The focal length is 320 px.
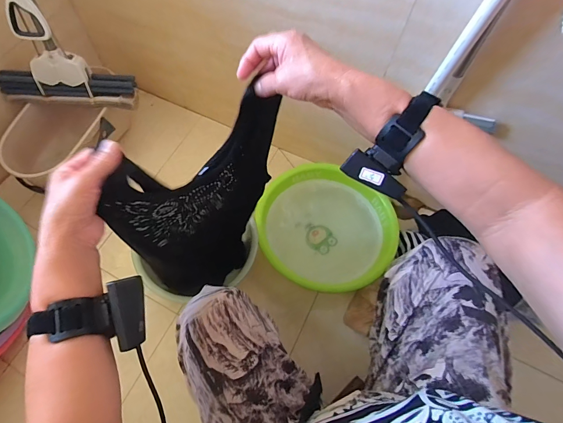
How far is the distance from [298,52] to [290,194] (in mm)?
530

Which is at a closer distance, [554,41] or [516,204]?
[516,204]

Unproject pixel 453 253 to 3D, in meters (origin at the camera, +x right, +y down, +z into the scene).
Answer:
(0.245, 0.060, 0.502)

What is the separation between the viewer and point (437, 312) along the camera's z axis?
49.1 centimetres

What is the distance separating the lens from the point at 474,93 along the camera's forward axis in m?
0.679

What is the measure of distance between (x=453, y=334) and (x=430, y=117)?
1.032ft

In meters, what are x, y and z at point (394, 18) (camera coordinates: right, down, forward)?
(0.197, -0.342, 0.603)

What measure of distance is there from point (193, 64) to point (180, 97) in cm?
17.6

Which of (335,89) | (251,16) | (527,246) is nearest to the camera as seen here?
(527,246)

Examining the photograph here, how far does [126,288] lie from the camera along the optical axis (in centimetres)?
31.6

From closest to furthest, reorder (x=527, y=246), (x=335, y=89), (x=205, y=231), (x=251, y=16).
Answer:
(x=527, y=246) → (x=335, y=89) → (x=251, y=16) → (x=205, y=231)

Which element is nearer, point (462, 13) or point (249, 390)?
point (249, 390)

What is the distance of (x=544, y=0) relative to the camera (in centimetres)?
51.4

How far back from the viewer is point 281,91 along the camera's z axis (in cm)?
36.9

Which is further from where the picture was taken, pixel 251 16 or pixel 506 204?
pixel 251 16

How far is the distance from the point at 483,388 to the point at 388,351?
0.120 meters

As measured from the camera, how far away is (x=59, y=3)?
3.031 feet

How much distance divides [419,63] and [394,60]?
0.177 ft

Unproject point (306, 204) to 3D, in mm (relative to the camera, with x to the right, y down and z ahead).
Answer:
(62, -19, 878)

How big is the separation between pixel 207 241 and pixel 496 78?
0.710 meters

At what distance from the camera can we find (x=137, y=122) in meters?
1.069

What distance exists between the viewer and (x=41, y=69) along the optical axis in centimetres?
77.9

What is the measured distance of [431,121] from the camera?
327 millimetres
